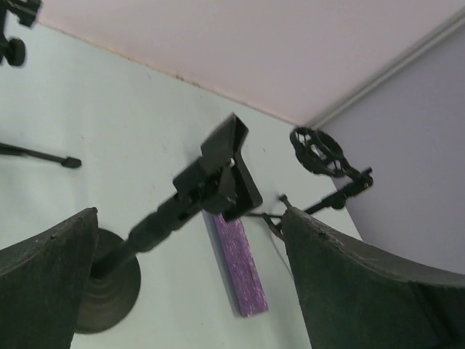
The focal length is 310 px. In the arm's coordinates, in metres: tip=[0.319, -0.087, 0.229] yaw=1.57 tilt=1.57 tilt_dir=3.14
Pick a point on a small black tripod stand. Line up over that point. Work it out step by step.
Small black tripod stand: at (215, 187)
Spot straight below the gripper: (51, 322)
Gap right in the picture ≈ 0.023 m
Gap up in the picture ≈ 0.031 m
Picture right, in the arm's axes = (cos(yaw), sin(yaw)) = (cos(1.57), sin(1.57)) = (0.001, 1.000)
Picture up, in the arm's axes = (-sin(yaw), cos(yaw)) = (-1.000, 0.001)
Move = gap right × picture right + gap up × picture up = 0.023 × (0.001, 1.000) + 0.031 × (-1.000, 0.001) = (-0.031, 0.023) m
Goal = tip + move = (0.319, -0.087) + (-0.031, 0.023) = (0.288, -0.064) m
Distance to move = √((-0.031)² + 0.023²) = 0.039 m
Lined up already (within 0.02 m)? 0.039 ≥ 0.02, so no
